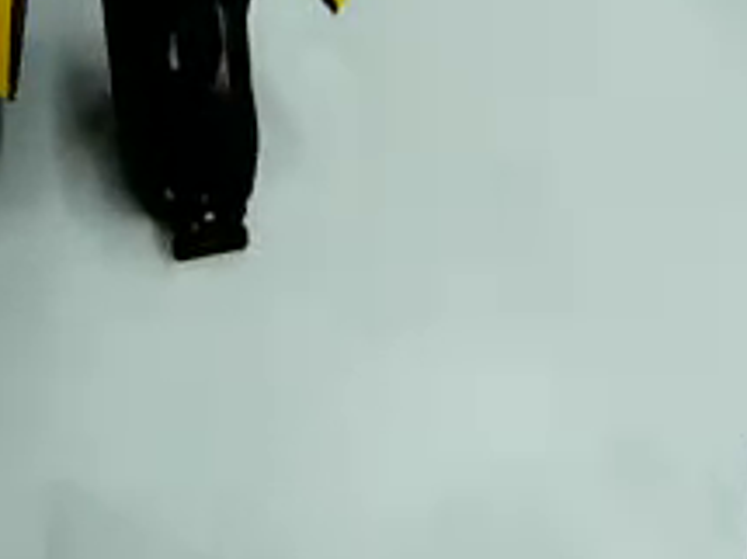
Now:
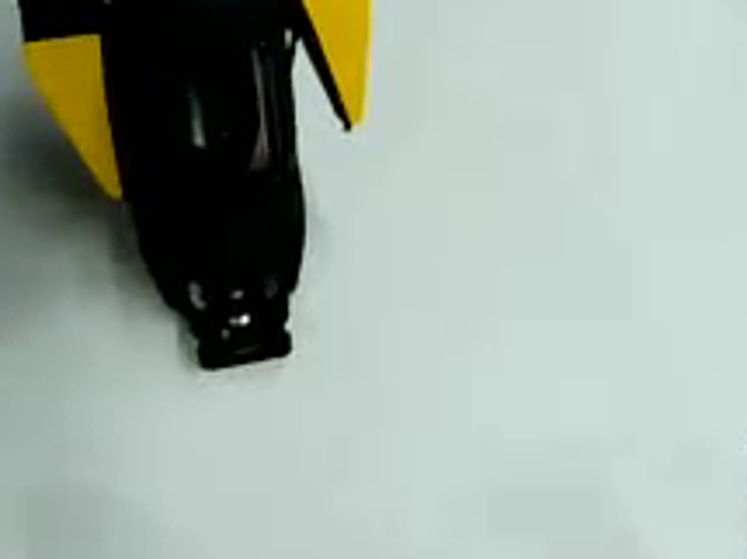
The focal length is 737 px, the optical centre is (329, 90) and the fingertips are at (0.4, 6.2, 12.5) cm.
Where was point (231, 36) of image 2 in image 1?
out of view
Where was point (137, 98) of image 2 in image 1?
[126, 48]
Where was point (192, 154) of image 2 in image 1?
[169, 76]
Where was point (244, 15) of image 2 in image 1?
out of view
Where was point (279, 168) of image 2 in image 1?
[238, 93]
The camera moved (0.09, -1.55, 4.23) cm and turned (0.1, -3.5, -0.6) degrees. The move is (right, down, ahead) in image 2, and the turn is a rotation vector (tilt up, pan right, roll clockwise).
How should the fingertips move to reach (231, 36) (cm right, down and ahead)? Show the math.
In image 1: out of view, so can't triangulate
Depth ≈ 17.8 cm
Right of the camera = (x - centre x) * depth / focal length = (231 - 329) * 17.8 / 737 = -2.4 cm
Down from the camera = (y - centre y) * depth / focal length = (36 - 90) * 17.8 / 737 = -1.3 cm
From the fingertips = (right, down, depth) - fingertips = (-2.4, -1.3, 17.8) - (0.4, 6.2, 12.5) = (-2.8, -7.5, 5.3) cm
Between the fingers? no
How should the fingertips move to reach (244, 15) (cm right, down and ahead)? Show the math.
In image 1: out of view, so can't triangulate
Depth ≈ 18.0 cm
Right of the camera = (x - centre x) * depth / focal length = (244 - 329) * 18.0 / 737 = -2.1 cm
Down from the camera = (y - centre y) * depth / focal length = (15 - 90) * 18.0 / 737 = -1.8 cm
From the fingertips = (right, down, depth) - fingertips = (-2.1, -1.8, 18.0) - (0.4, 6.2, 12.5) = (-2.5, -8.0, 5.5) cm
Between the fingers? no
